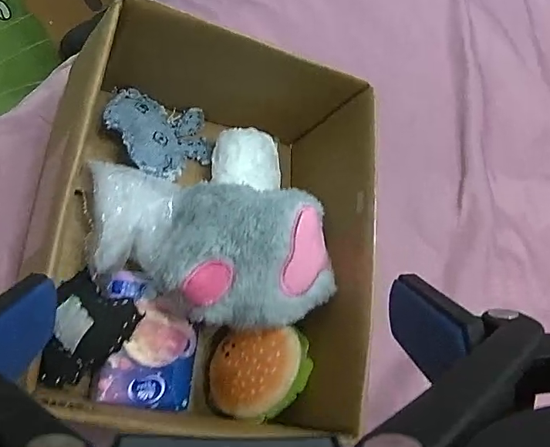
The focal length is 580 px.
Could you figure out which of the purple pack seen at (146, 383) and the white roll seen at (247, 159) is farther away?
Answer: white roll
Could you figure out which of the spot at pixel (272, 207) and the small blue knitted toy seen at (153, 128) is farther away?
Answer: small blue knitted toy seen at (153, 128)
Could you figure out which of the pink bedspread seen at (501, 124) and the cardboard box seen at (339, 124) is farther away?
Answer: pink bedspread
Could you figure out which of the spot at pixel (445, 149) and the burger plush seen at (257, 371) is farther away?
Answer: spot at pixel (445, 149)
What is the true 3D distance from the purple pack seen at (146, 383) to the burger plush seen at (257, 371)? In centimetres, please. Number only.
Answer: 5.6
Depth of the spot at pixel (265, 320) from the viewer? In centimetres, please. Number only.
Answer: 26.5
